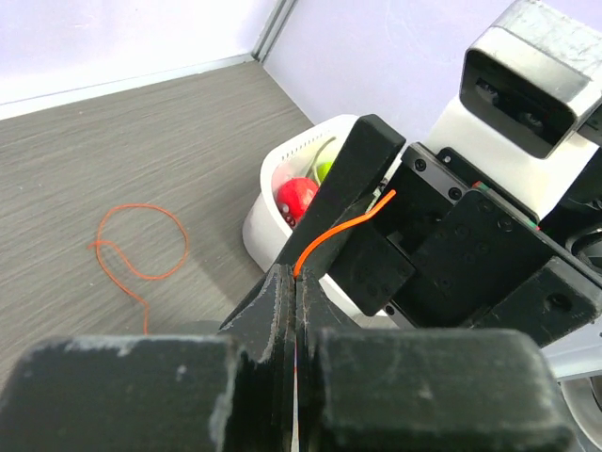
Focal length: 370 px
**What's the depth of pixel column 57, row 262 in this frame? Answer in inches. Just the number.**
17.8

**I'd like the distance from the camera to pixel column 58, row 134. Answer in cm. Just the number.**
53.2

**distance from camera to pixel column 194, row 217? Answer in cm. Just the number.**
57.9

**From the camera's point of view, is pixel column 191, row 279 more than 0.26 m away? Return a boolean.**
True

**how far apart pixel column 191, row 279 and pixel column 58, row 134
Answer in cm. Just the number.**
28.7

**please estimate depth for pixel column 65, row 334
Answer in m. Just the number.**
0.419

